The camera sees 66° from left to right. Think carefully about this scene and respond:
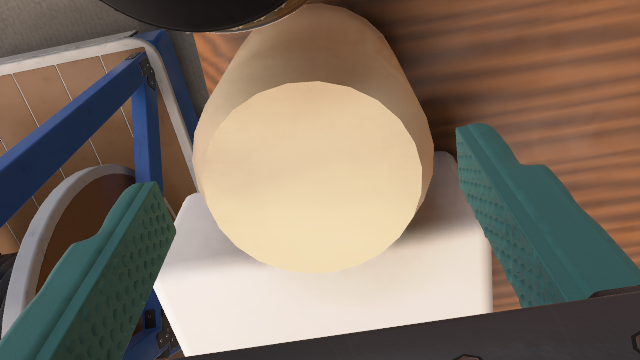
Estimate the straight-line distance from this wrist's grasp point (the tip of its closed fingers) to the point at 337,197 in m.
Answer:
0.022

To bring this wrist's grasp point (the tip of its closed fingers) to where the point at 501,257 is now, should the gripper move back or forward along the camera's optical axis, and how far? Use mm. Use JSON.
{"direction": "back", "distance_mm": 39}

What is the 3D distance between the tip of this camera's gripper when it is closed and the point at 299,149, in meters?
0.015

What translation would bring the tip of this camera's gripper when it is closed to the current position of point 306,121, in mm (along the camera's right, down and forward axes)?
(-1, -20, 6)

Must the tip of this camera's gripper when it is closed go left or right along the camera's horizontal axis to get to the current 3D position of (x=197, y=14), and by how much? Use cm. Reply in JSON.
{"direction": "left", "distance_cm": 2.6}

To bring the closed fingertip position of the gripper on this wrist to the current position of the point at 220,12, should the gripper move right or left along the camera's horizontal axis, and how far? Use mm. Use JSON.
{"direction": "left", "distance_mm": 21}

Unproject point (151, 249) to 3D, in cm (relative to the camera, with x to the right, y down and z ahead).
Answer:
(-4.8, 2.0, 13.9)

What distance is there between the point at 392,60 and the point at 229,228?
9.2 cm

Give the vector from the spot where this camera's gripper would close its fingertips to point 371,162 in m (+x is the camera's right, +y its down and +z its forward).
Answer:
(0.021, -0.007, 0.013)

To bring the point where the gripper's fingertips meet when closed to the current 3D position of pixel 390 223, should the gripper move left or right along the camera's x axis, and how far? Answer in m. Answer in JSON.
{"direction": "right", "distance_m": 0.029}

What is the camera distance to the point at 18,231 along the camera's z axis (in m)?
1.082

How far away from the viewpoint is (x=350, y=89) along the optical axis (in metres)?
0.153

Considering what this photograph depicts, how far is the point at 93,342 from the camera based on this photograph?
105mm

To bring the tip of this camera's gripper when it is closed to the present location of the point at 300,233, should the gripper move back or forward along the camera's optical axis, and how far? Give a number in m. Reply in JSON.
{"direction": "forward", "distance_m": 0.027}

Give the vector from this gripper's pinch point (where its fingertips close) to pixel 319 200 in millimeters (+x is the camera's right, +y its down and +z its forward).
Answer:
(3, 7, 20)

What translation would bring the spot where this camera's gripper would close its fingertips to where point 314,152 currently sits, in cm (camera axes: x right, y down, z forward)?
(0.2, -1.0, 1.1)

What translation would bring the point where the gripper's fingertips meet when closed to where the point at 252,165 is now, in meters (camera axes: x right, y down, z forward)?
(-0.019, -0.006, 0.014)

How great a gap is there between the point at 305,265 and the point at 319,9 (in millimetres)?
116

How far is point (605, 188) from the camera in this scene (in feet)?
0.952

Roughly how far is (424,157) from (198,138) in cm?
7.9
